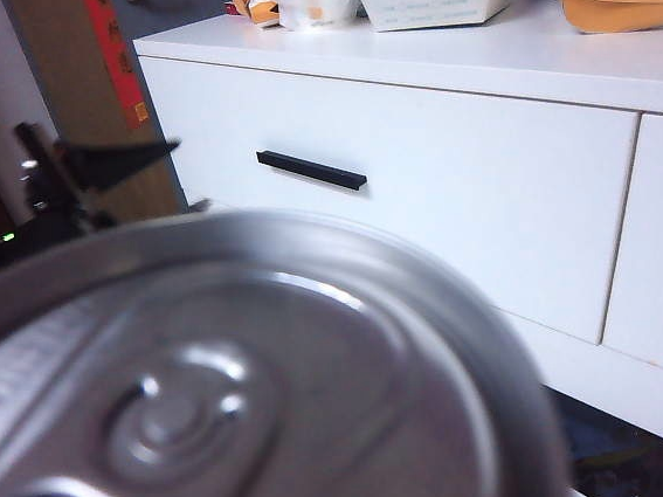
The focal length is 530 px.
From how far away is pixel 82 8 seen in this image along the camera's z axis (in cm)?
173.8

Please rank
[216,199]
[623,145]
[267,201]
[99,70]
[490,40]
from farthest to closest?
[99,70]
[216,199]
[267,201]
[490,40]
[623,145]

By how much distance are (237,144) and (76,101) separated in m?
1.434

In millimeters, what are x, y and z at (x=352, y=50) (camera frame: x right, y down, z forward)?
(19, -173, 471)

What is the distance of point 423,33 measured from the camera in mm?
488

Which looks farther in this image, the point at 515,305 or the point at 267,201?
the point at 267,201

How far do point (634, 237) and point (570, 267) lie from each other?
5.5 cm

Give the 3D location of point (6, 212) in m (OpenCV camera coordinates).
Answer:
(-1.236, -0.137, 2.053)

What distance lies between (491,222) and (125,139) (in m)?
1.837

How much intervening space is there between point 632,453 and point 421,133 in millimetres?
358

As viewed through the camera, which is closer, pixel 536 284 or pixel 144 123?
pixel 536 284

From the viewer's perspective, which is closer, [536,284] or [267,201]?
[536,284]

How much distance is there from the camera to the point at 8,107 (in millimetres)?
1894

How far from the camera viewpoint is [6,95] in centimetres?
186.5

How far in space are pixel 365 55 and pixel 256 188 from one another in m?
0.257

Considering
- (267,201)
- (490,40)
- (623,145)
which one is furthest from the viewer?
(267,201)

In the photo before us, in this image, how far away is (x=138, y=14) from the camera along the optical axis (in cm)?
138.6

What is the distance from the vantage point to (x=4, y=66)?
1793 millimetres

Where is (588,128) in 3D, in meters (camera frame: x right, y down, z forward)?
(0.165, -0.077, 0.342)

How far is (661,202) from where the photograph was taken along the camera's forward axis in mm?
333

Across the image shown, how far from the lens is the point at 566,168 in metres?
0.366

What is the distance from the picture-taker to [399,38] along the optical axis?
1.586ft

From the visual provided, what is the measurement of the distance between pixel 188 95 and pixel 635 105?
502 millimetres
